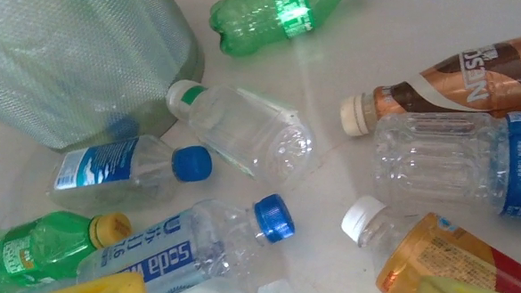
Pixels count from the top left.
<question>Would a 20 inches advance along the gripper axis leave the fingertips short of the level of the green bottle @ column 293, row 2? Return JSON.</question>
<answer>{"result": false}</answer>
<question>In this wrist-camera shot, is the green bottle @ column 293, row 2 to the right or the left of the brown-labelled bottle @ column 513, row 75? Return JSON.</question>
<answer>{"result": "left"}</answer>
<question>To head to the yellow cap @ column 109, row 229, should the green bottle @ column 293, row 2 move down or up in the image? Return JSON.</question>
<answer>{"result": "down"}</answer>
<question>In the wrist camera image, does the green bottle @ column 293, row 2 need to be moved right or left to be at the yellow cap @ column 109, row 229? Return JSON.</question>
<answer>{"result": "left"}</answer>
